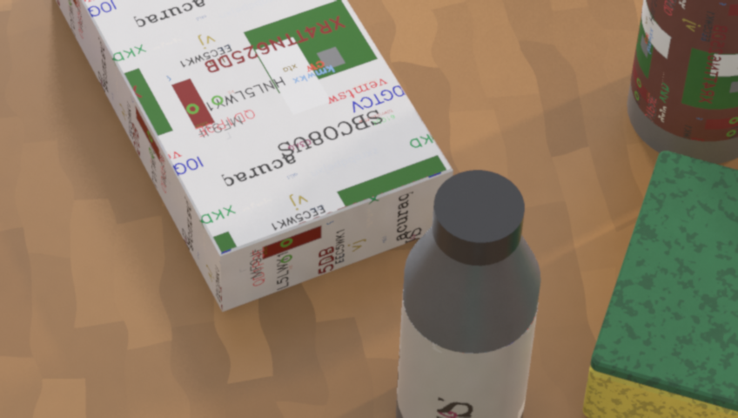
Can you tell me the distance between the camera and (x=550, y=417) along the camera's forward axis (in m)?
0.942

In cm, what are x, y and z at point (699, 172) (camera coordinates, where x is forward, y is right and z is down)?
(96.5, 12.5, -1.4)

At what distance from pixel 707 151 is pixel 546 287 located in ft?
0.296

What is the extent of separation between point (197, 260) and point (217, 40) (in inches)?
3.50

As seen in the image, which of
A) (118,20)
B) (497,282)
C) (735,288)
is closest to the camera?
(497,282)

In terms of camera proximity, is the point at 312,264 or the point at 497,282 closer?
the point at 497,282

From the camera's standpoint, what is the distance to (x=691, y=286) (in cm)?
93.3

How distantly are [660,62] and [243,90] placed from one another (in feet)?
0.528

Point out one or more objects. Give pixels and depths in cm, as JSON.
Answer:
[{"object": "bottle", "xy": [469, 305], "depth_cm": 85.0}]

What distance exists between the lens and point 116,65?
99.2 cm

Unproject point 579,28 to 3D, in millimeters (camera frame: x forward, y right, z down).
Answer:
(1057, 87, -75)

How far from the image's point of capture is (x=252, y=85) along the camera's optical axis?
98.6 cm

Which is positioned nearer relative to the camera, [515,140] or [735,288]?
[735,288]

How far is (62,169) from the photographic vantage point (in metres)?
1.006

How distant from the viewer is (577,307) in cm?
97.2

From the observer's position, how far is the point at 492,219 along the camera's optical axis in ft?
2.738

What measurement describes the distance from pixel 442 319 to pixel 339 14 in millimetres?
194

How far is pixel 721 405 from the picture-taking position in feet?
2.975
